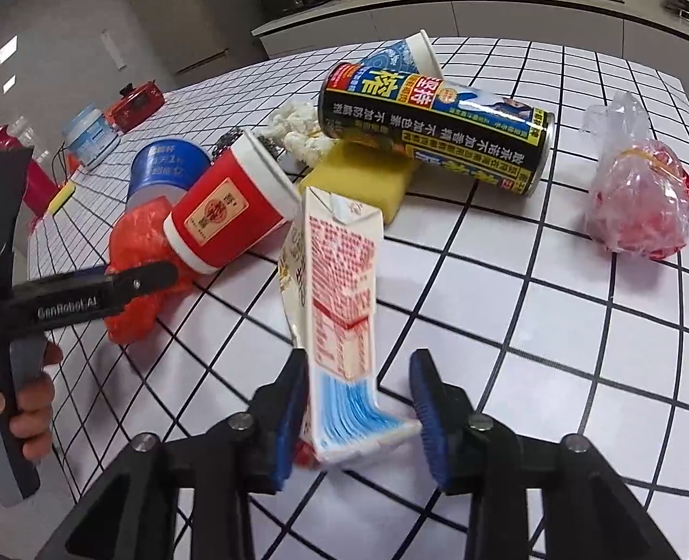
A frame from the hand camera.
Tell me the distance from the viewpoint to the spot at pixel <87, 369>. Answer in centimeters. ~21.7 cm
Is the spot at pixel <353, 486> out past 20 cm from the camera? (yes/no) No
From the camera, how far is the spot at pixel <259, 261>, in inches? ~8.4 in
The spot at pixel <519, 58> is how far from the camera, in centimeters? ~28.4 cm
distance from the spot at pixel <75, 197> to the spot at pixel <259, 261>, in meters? ~0.721 m
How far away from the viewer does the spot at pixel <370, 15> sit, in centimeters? ~128.2 cm
